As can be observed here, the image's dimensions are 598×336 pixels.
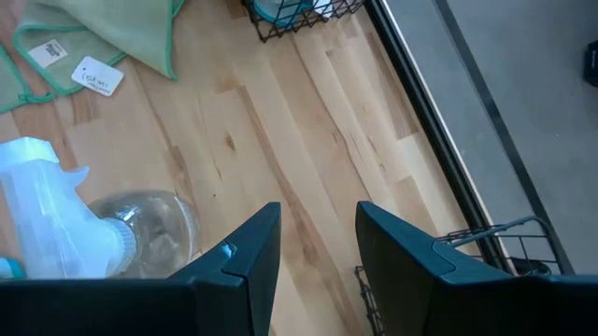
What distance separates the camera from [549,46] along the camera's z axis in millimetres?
1747

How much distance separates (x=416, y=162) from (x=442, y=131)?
63mm

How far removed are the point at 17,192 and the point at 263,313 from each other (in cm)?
11.4

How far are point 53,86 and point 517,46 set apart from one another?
6.919 ft

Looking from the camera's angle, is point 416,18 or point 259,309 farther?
point 416,18

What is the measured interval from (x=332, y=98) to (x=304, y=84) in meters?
0.04

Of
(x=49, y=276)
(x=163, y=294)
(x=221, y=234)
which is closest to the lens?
(x=163, y=294)

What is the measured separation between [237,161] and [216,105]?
0.265ft

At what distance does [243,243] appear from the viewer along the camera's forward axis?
73 millimetres

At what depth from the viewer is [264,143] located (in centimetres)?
40.5

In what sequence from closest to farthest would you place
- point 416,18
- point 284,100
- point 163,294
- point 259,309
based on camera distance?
1. point 163,294
2. point 259,309
3. point 284,100
4. point 416,18

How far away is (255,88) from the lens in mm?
415

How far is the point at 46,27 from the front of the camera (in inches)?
13.98

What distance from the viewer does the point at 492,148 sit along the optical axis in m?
1.53

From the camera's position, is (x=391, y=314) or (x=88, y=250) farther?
(x=88, y=250)

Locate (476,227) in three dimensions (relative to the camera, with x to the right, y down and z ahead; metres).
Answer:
(0.263, 0.091, 0.447)

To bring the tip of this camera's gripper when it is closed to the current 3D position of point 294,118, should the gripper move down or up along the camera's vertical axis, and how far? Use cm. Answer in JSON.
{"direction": "up", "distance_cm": 8.5}

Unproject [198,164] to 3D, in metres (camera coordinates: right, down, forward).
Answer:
(-0.125, -0.002, 0.381)

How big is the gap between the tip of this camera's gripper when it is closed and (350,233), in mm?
316

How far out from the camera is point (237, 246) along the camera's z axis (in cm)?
7.1

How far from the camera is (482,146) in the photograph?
4.984 ft

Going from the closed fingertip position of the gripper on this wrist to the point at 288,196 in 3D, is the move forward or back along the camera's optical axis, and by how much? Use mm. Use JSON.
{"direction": "forward", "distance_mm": 291}

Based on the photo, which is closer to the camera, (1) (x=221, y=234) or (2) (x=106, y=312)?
(2) (x=106, y=312)

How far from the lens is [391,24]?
468 mm

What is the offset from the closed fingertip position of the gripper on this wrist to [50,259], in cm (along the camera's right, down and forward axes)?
(-10.7, 1.8, 0.8)

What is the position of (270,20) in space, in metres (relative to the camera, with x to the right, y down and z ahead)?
(-0.039, -0.205, 0.425)

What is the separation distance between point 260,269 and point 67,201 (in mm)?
108
